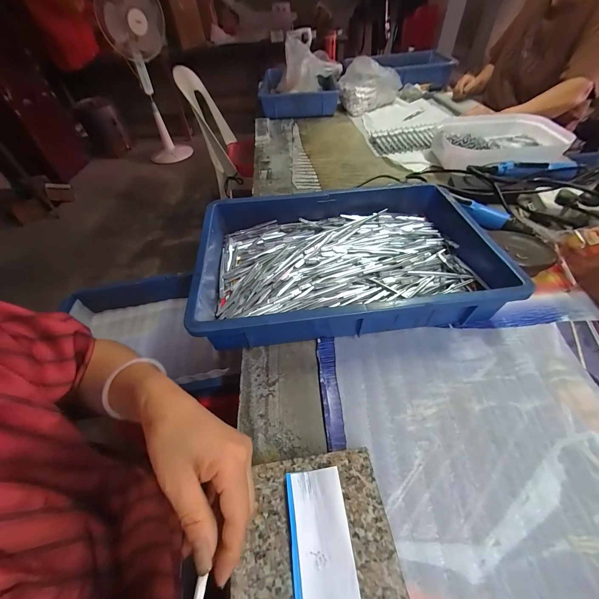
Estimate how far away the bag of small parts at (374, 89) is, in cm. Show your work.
Endpoints: (338, 85), (402, 85)
Actual size ≈ 22.6 cm
Size in the image = 402 − 338 = 64 px
Focal length ≈ 270 px
Depth = focal length × actual size ÷ size in the image = 270 × 22.6 ÷ 64 = 95.3 cm
